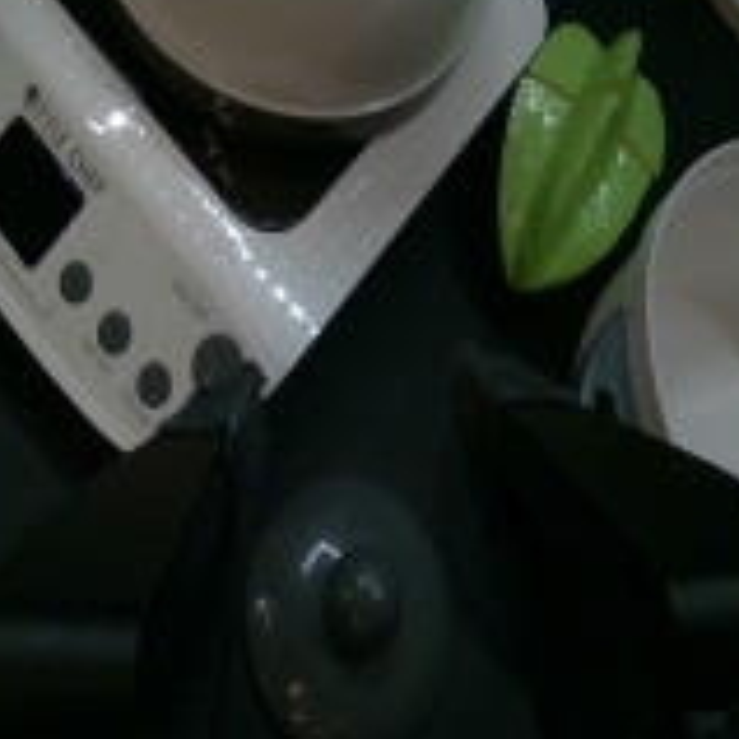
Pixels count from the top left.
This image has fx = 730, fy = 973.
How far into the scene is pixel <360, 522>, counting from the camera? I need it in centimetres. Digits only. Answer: 20.4
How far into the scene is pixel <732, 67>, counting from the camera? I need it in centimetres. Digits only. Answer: 29.9
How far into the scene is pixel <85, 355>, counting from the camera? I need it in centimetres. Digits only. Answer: 18.0
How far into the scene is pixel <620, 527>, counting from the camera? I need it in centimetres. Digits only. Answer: 9.1
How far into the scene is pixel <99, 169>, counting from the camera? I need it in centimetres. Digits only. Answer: 18.6
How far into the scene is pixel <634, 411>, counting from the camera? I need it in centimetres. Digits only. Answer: 18.6
